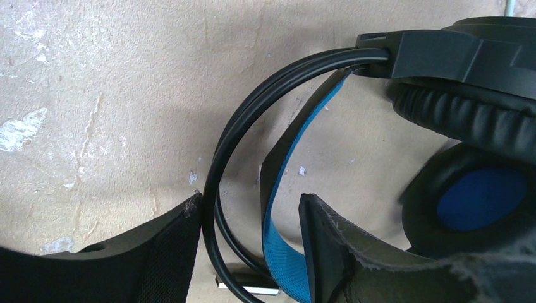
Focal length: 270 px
the blue-banded headset @ (460, 69) L/R of the fingertips = right
the blue-banded headset @ (460, 69) approach depth from the fingertips = 1.9 centimetres
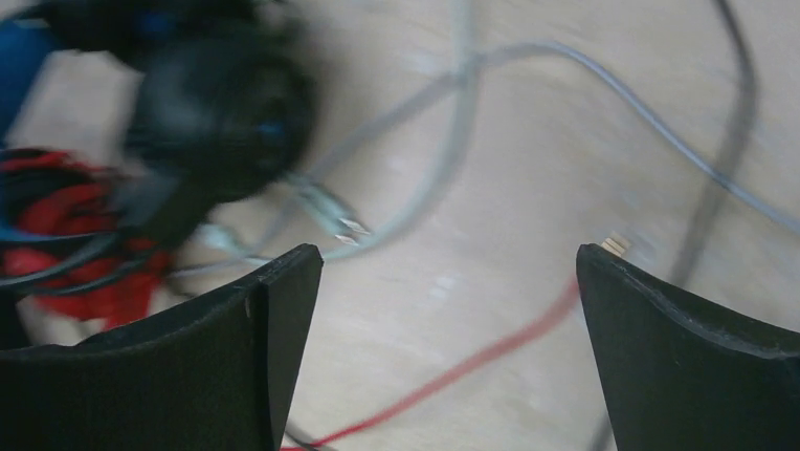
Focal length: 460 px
the red-and-black headphones @ (155, 5) L/R of the fingertips = left
the red ear cup @ (63, 212) approach depth from the fingertips = 8.9 centimetres
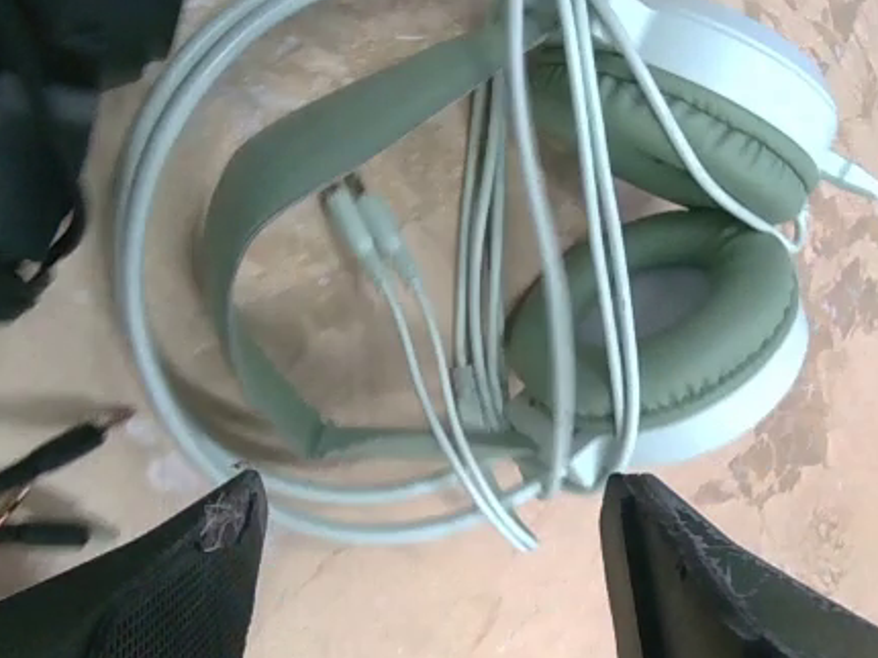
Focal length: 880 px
the mint headset @ (648, 346) L/R of the fingertips = right
the mint headset @ (648, 346) approach depth from the fingertips = 9.9 centimetres
